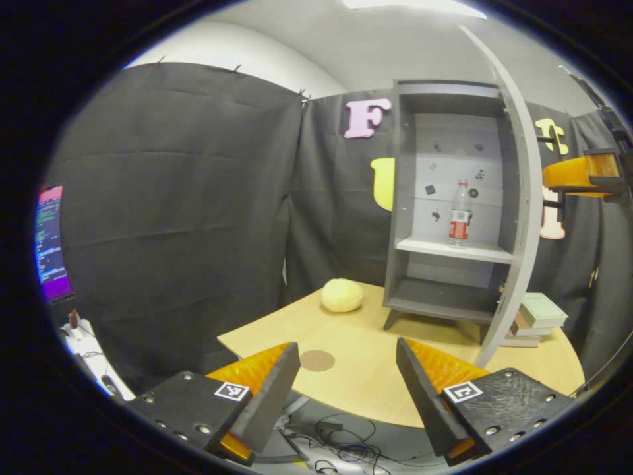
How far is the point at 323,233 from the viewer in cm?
118.3

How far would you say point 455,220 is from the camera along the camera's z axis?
0.523m

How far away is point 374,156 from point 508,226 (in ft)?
2.541

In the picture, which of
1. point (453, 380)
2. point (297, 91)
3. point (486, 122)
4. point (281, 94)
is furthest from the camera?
point (297, 91)

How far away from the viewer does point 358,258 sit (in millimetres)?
1094

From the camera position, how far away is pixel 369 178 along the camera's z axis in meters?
1.027

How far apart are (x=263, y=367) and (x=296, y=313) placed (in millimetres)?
737

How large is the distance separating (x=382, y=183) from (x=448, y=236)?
447mm

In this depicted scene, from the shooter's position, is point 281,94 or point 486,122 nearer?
point 486,122

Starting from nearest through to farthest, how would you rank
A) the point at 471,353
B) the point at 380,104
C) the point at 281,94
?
1. the point at 471,353
2. the point at 380,104
3. the point at 281,94

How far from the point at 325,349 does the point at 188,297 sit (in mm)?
762

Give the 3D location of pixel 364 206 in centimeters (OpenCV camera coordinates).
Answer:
(24.5, -18.3, 104.4)

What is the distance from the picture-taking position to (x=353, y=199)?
107.6 cm

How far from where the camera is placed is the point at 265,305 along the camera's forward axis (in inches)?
46.95

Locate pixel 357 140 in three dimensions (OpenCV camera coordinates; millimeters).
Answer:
(210, -625, 1063)

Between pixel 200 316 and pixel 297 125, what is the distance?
1.426m

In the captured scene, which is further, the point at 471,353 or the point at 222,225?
the point at 222,225

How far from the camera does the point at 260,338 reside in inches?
24.20

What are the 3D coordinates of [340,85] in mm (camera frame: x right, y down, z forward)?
(203, -2225, 2024)

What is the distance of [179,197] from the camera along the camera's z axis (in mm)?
835

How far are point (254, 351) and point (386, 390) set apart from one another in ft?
1.298

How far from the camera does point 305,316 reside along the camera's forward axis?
76.6 cm

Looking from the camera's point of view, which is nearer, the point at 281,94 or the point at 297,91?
the point at 281,94
